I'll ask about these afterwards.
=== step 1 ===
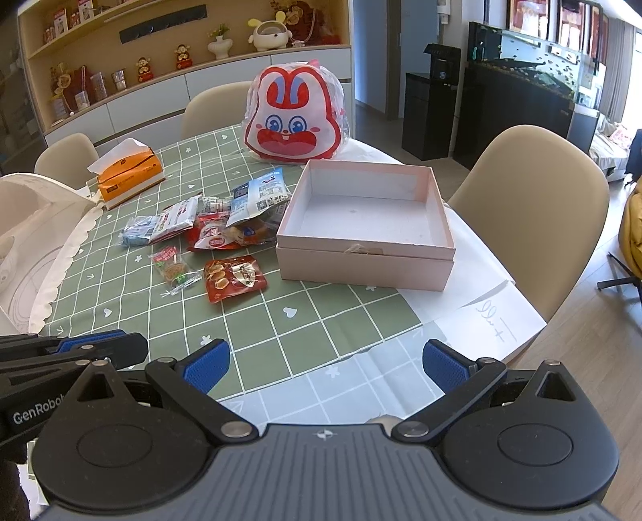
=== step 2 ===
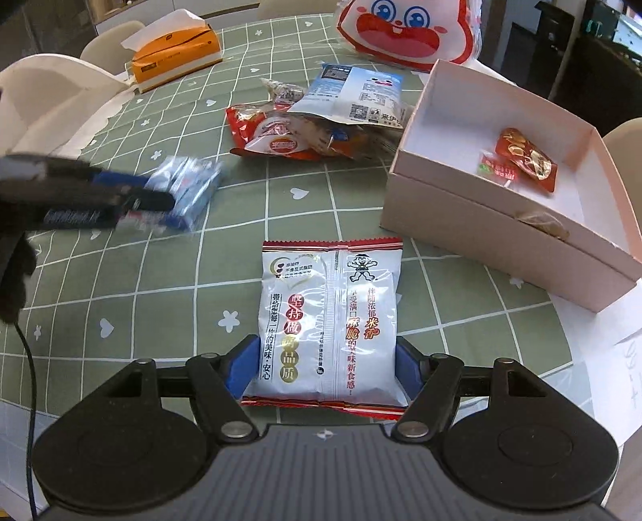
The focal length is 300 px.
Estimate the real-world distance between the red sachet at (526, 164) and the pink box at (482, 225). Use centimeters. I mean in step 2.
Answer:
13.7
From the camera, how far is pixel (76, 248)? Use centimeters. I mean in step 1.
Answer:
44.2
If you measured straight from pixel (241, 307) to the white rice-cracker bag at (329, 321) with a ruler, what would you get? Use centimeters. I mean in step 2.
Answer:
6.8
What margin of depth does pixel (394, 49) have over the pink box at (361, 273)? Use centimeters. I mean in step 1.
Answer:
210.9
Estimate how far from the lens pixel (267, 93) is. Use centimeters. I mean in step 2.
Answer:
32.3
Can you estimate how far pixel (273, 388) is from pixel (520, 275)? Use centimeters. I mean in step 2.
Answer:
17.7
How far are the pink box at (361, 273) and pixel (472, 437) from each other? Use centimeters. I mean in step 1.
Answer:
29.4
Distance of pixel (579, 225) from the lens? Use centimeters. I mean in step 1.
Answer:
44.0
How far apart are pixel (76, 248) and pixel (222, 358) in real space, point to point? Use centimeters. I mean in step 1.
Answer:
56.2
